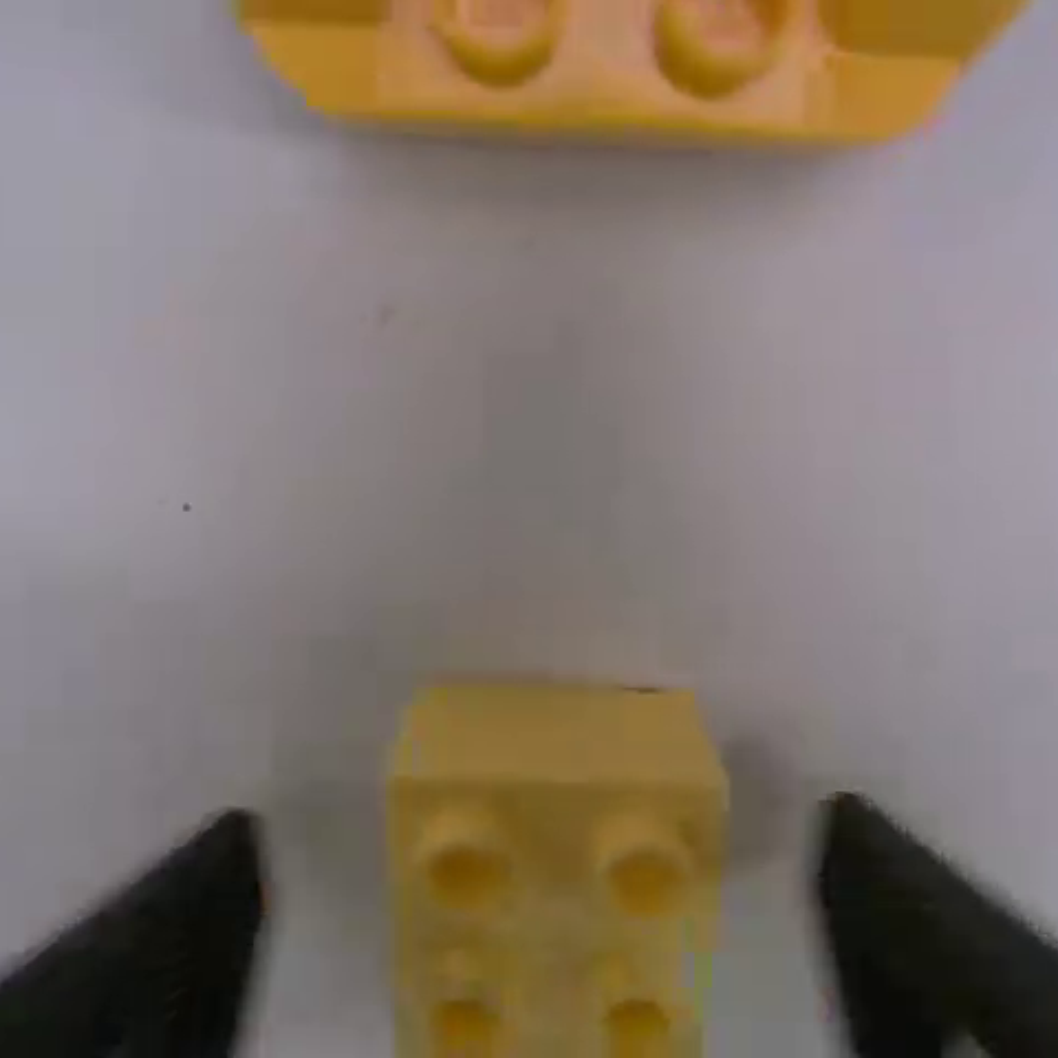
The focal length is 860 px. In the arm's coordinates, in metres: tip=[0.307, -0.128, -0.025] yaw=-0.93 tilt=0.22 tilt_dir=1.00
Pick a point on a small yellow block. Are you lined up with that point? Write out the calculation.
Small yellow block: pixel (556, 847)
Going straight down, the gripper lands at: (541, 849)
Error right in the picture ≈ 0.003 m
Error up in the picture ≈ 0.009 m
Picture right, in the arm's axes = (cos(yaw), sin(yaw)) = (cos(-0.93), sin(-0.93)) = (0.598, -0.802)
Picture up, in the arm's axes = (-sin(yaw), cos(yaw)) = (0.802, 0.598)
Move = error right × picture right + error up × picture up = 0.003 × (0.598, -0.802) + 0.009 × (0.802, 0.598) = (0.009, 0.003) m
New position = tip + move = (0.307, -0.128) + (0.009, 0.003) = (0.316, -0.125) m
Distance to move = √(0.009² + 0.003²) = 0.009 m
Lined up (within 0.02 m)? 0.009 < 0.02, so yes
